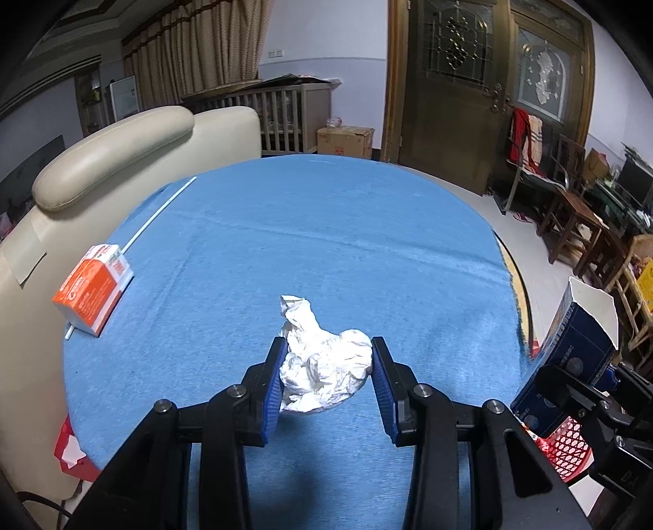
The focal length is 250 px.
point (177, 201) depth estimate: 512 mm.
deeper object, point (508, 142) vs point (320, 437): Point (508, 142).
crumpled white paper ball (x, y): (322, 367)
